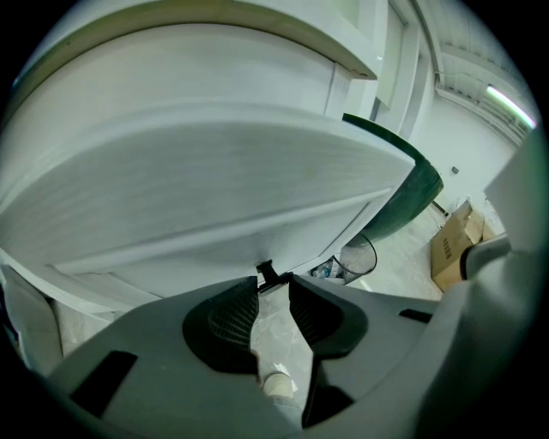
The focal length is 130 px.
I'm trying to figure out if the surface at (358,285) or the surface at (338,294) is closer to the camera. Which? surface at (338,294)
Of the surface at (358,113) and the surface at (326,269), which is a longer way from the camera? surface at (358,113)
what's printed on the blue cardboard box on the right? the cardboard box on the right is actually brown, not blue.
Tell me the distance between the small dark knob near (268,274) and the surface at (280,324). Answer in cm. 55.3
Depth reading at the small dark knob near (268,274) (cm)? 10.2
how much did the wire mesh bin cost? can't tell from the photo
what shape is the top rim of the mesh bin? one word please round
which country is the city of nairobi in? nairobi is in kenya.
